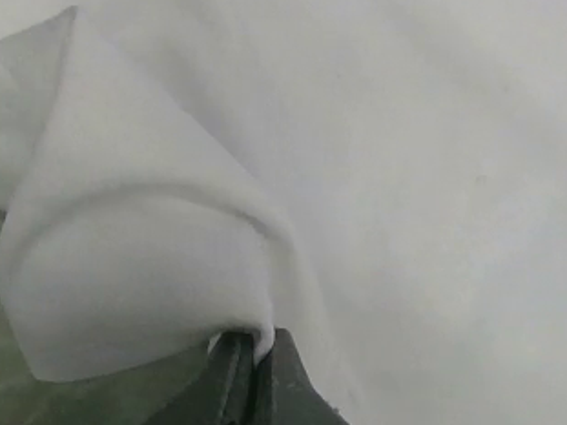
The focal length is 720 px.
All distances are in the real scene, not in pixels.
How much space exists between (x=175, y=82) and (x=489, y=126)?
0.383 ft

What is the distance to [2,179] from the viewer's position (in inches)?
7.19

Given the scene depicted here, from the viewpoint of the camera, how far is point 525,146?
266 millimetres

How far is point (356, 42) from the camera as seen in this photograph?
230 millimetres

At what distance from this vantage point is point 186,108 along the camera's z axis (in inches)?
8.17

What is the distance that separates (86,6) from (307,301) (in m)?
0.109

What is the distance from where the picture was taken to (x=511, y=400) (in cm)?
27.9

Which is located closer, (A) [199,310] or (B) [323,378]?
(A) [199,310]

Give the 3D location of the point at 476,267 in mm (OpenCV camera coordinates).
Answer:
(71, 20, 262)

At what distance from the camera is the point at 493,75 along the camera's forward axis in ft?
0.837

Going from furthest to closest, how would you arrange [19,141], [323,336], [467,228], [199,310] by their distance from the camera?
[467,228] → [323,336] → [19,141] → [199,310]

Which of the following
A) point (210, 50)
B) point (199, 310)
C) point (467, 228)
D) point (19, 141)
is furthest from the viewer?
point (467, 228)

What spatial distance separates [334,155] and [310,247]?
30 millimetres

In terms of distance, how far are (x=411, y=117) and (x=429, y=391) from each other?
0.100m

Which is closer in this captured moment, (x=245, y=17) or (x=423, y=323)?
(x=245, y=17)

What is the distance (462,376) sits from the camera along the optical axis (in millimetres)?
266

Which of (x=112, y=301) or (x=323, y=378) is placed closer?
(x=112, y=301)

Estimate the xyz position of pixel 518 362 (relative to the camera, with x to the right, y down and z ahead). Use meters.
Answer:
(0.093, 0.059, 0.278)

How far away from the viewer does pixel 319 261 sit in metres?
0.233

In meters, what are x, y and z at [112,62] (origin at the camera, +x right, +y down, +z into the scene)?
(-0.045, -0.039, 0.191)

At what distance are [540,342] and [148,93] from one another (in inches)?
7.27

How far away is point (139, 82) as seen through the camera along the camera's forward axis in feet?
0.637

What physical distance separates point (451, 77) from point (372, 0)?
4.0cm
